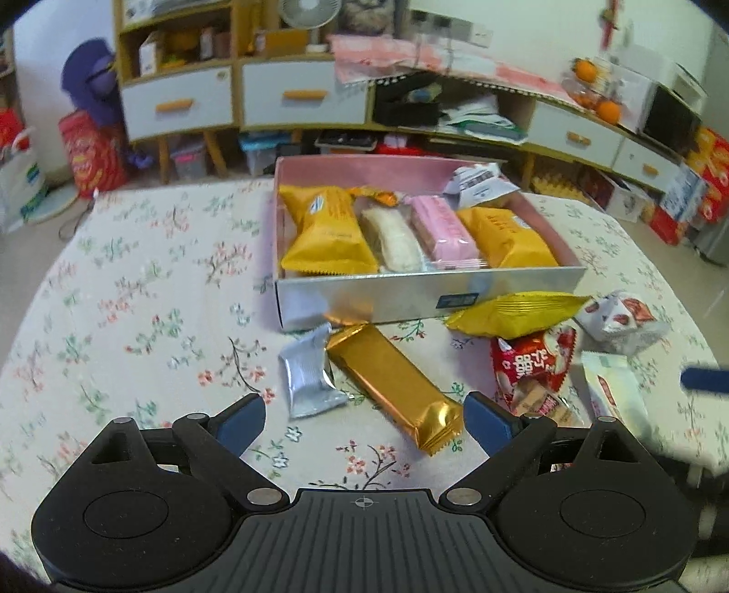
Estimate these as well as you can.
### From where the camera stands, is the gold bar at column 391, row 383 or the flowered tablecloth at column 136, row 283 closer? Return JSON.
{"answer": "gold bar"}

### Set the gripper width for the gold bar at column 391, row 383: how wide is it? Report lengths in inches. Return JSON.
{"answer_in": 1.3}

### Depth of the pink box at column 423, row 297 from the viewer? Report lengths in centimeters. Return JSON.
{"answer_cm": 22.7}

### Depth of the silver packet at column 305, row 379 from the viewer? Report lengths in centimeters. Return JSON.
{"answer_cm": 19.3}

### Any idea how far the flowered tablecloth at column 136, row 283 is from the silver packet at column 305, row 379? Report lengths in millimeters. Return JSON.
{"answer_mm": 187}

